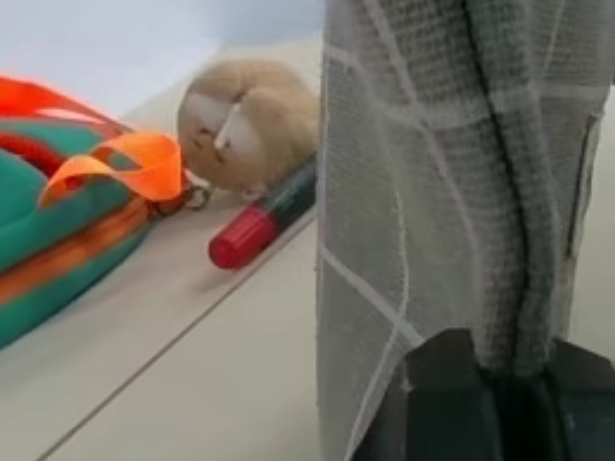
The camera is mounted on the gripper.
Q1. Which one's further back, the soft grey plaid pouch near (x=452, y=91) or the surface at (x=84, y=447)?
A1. surface at (x=84, y=447)

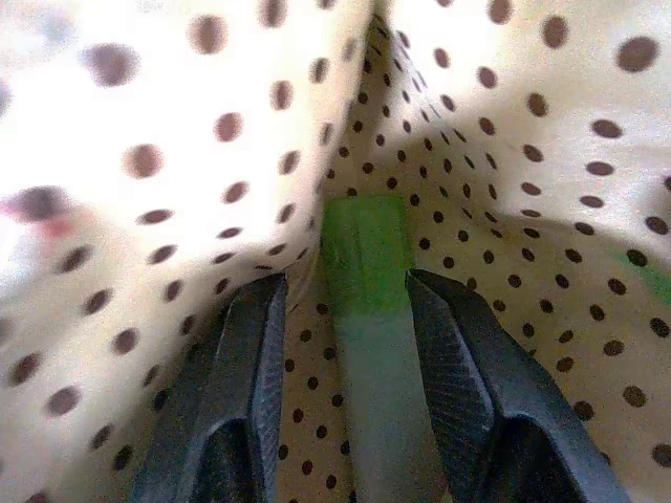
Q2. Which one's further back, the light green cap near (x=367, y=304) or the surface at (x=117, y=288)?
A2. light green cap near (x=367, y=304)

